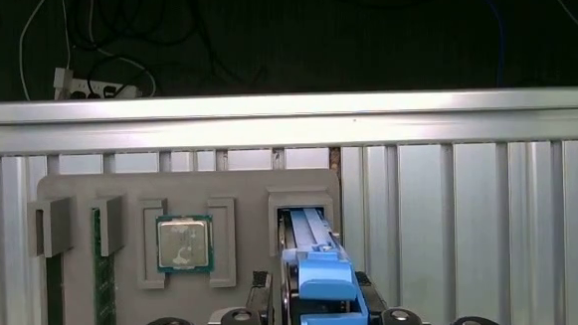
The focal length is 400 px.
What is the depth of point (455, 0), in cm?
112.3
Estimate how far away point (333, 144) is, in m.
0.279
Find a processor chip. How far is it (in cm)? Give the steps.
Position in the image: (184, 243)
Opposite edges: (184, 216), (184, 271)
Apparent size = 271 - 216 = 55 px
Real size ≈ 3.7 cm
Depth = focal length * real size / apparent size = 400 * 3.7 / 55 = 26.9 cm
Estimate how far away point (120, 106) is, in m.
0.275
